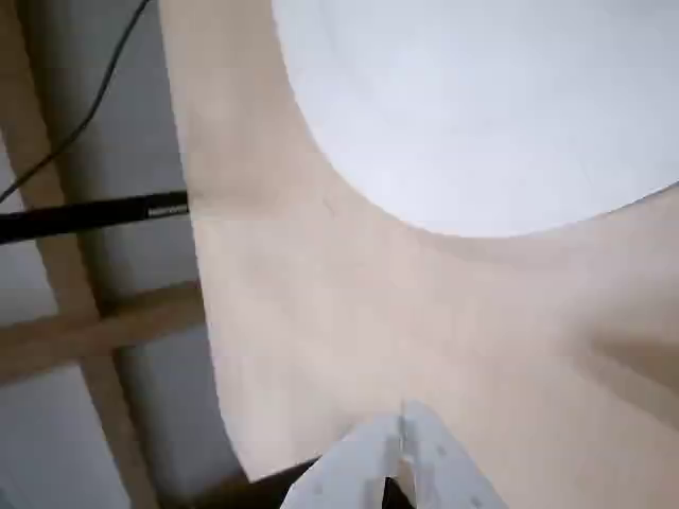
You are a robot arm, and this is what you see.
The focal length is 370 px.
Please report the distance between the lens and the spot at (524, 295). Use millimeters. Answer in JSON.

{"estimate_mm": 100}

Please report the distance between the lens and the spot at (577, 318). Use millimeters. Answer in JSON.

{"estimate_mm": 91}

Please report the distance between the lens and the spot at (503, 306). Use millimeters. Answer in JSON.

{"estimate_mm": 106}

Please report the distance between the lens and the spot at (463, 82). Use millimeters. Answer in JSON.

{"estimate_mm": 96}

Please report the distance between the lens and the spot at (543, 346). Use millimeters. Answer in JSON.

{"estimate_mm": 99}

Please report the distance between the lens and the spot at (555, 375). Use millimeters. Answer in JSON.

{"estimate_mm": 99}

